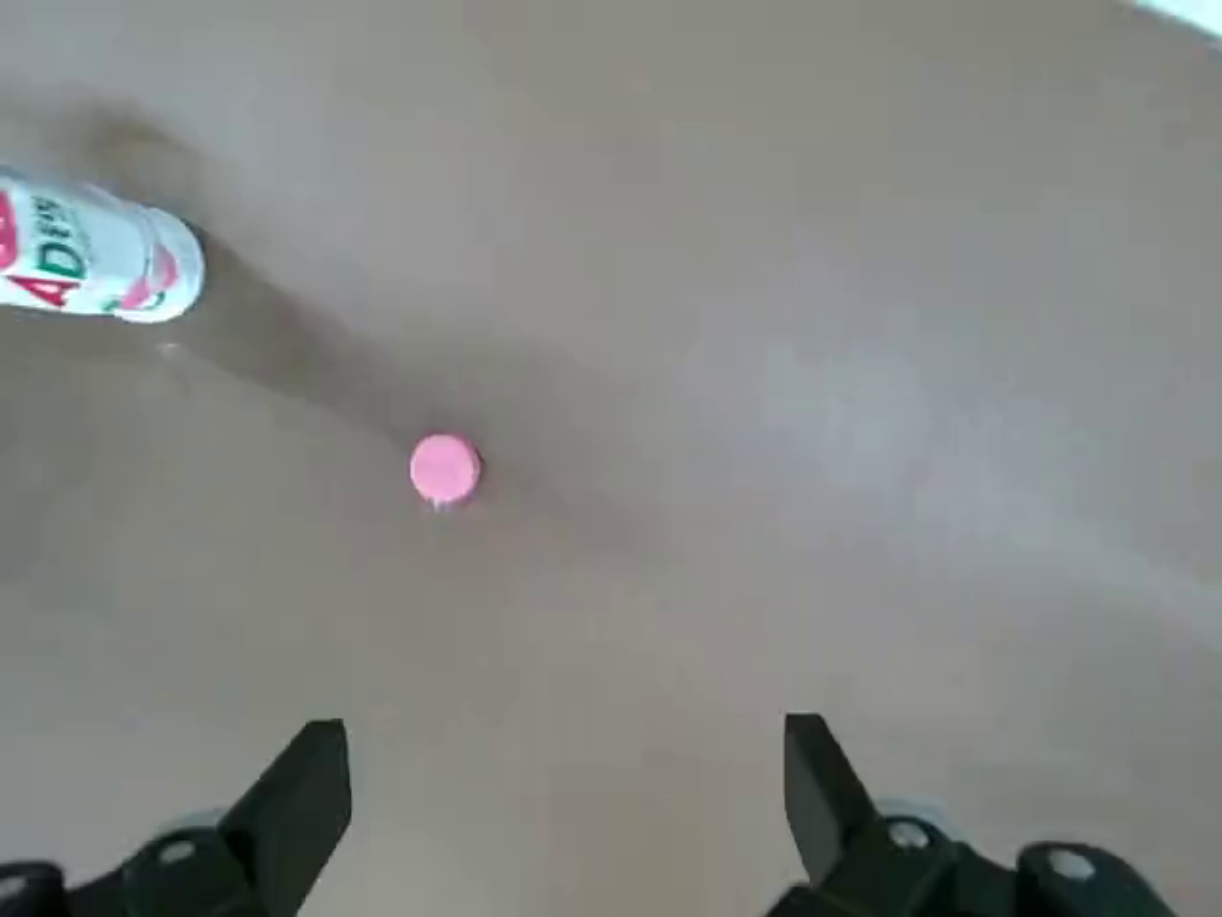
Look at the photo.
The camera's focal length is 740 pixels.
Q1. Name the side of the pink cap seen at [447, 467] where the bottle seen at [83, 253] isn't, left or right.
A1. right

Q2. Which appears later when sweeping across the photo from left to right, the bottle seen at [83, 253] or the pink cap seen at [447, 467]?
A2. the pink cap

